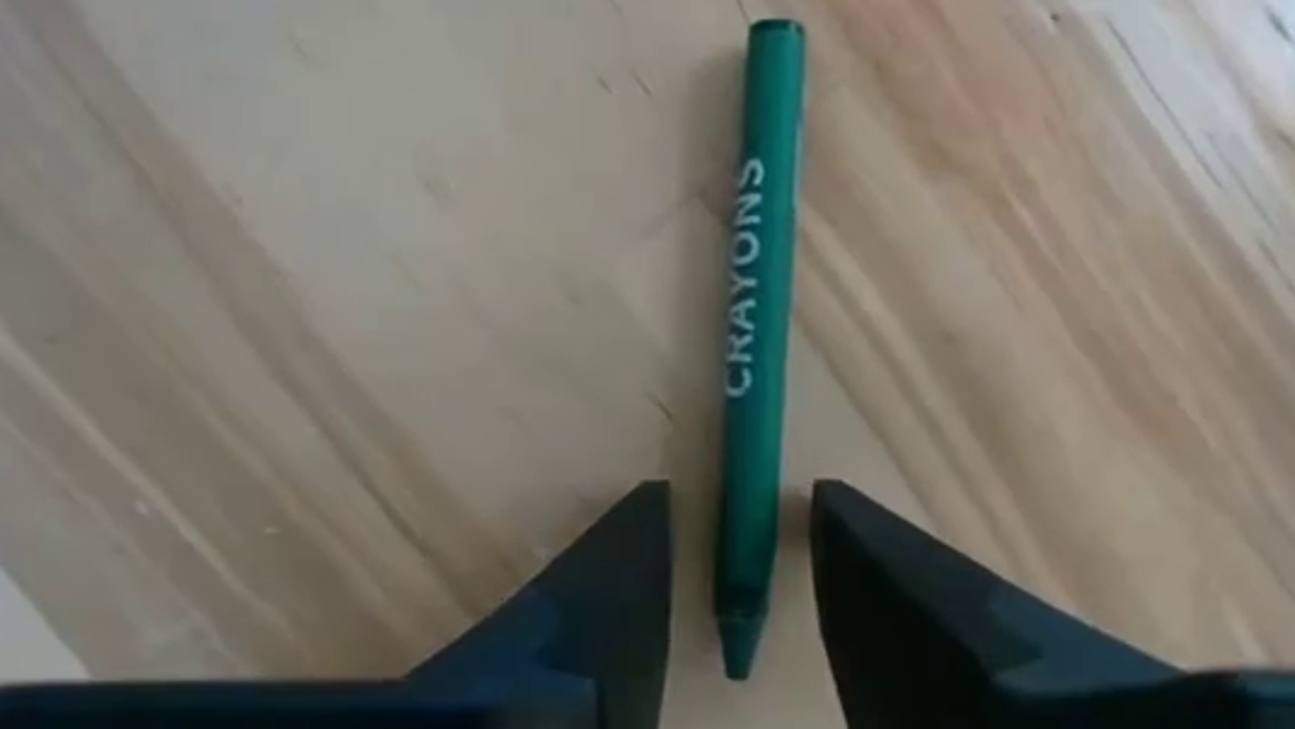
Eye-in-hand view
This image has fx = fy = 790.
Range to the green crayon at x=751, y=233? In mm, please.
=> The green crayon at x=751, y=233 sits about 98 mm away.
